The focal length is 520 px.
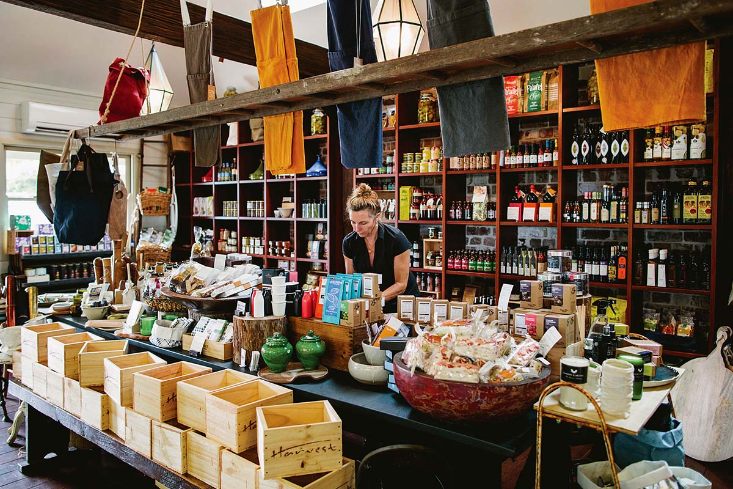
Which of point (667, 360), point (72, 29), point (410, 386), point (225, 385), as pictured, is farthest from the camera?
point (72, 29)

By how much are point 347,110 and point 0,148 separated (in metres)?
5.37

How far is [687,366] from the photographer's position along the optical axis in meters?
3.65

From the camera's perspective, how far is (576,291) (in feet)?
8.13

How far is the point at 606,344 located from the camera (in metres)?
2.38

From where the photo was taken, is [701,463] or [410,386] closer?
[410,386]

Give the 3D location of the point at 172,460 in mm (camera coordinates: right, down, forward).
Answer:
(-836, 931, 2262)

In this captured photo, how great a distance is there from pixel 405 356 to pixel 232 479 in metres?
0.82

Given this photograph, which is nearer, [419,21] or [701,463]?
[419,21]

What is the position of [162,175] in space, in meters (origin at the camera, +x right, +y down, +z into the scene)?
(-3.00, -1.01, 7.72)

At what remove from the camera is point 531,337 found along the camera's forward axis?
7.38ft

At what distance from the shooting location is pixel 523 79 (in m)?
4.45

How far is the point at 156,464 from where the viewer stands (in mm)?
2344

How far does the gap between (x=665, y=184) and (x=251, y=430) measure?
3.70 metres

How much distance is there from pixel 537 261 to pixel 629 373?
8.89 feet

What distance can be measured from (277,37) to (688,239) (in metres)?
3.41

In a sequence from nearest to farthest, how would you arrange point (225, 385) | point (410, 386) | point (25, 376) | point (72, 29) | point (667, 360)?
1. point (410, 386)
2. point (225, 385)
3. point (25, 376)
4. point (667, 360)
5. point (72, 29)

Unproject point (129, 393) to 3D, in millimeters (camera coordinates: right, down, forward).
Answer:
(-1167, 735, 2580)

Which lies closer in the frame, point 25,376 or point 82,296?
point 25,376

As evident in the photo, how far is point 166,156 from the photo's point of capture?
7.73 m

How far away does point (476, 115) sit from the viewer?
2.21 meters

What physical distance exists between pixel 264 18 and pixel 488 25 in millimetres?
1327

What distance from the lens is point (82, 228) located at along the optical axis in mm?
3982
